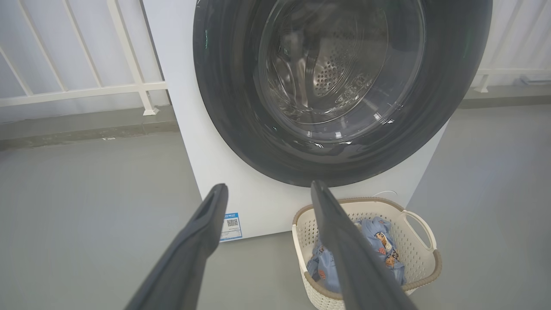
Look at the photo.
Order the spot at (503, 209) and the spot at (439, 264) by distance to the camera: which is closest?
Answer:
spot at (439, 264)
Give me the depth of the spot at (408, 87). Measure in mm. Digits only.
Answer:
393
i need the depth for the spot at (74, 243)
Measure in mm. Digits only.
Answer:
593
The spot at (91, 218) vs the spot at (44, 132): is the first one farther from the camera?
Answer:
no
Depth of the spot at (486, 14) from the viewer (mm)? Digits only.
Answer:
299
